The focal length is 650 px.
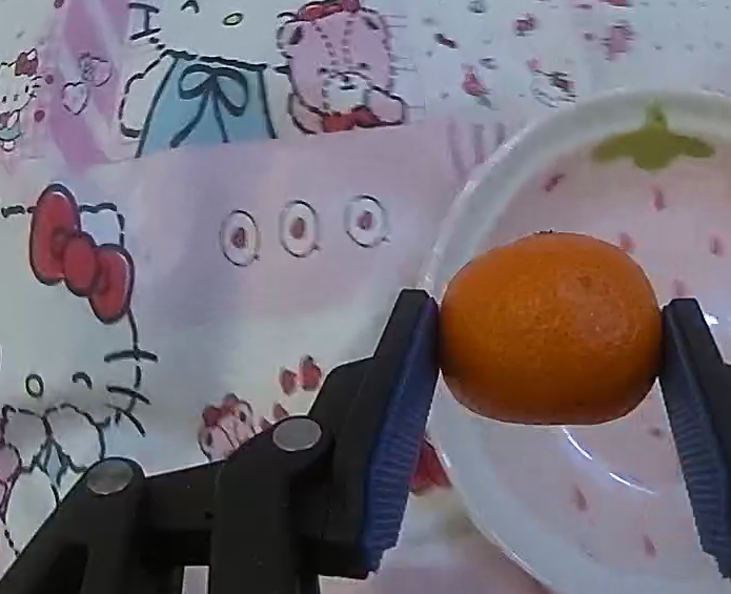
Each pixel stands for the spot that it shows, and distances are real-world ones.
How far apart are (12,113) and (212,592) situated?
209 millimetres

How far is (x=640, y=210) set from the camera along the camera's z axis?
0.763 ft

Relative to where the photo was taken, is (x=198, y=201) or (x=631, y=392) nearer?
(x=631, y=392)

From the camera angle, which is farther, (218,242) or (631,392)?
(218,242)

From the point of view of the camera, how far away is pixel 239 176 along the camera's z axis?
0.220m

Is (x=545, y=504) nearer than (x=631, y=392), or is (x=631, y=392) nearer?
(x=631, y=392)

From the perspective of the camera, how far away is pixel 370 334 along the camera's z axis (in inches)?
8.44

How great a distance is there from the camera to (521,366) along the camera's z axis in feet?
0.342

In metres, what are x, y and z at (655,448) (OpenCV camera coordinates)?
(0.099, 0.058, 0.213)

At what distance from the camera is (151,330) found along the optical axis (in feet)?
0.693

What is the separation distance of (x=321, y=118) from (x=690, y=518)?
0.635ft

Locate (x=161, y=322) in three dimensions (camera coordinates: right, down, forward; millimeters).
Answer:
(-69, 11, 212)

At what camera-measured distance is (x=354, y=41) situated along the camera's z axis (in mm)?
228

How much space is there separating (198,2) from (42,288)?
0.128 meters

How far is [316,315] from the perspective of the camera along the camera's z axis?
0.217 metres

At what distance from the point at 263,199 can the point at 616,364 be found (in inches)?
5.82

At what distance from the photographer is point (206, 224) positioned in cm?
21.8

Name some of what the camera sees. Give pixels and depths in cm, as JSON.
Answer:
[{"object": "orange tangerine", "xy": [547, 329], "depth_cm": 10.2}, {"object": "pink cartoon-cat bedsheet", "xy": [290, 62], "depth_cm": 22.2}]
